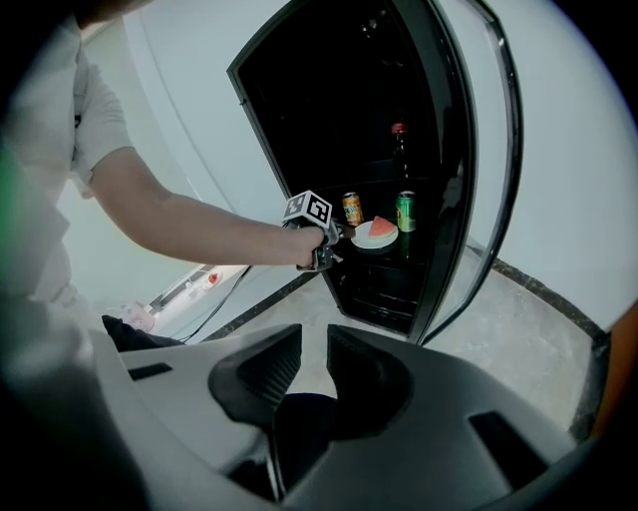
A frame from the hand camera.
Depth-wise, how much farther is pixel [306, 280] than pixel [209, 160]?
=> around 56.6 cm
Depth-wise, how much farther is pixel [257, 173] than pixel [236, 256]?
=> around 43.7 cm
Depth-wise, how much farther is pixel [188, 325] than pixel [243, 253]?
=> around 55.3 cm
How far is pixel [455, 222] from where the picture was taken?
=> around 16.9 cm
What is the direct line distance between pixel [243, 253] and pixel [306, 280]?
=> around 89.1 cm
